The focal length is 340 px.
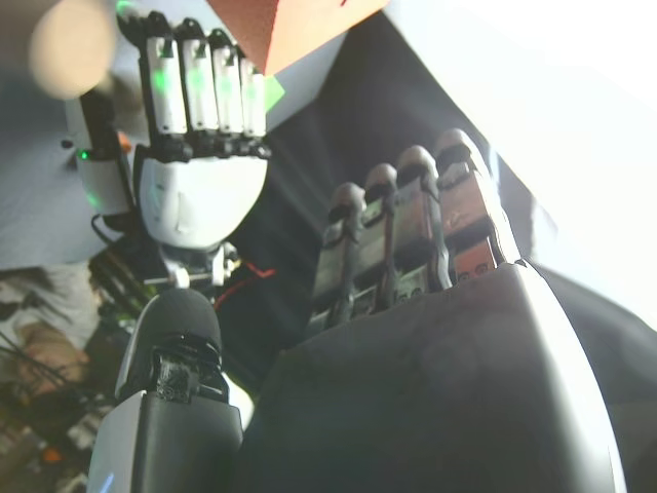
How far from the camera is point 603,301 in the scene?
2.079 feet
